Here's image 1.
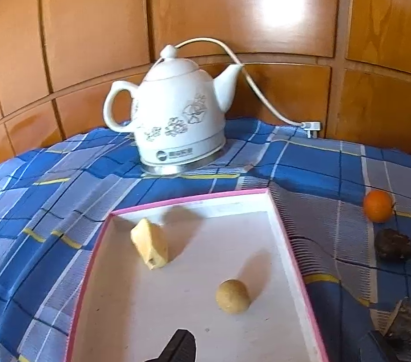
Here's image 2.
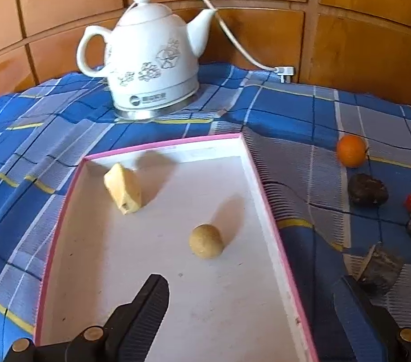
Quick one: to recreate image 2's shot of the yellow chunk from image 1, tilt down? Yes.
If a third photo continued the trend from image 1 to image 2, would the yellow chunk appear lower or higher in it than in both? Higher.
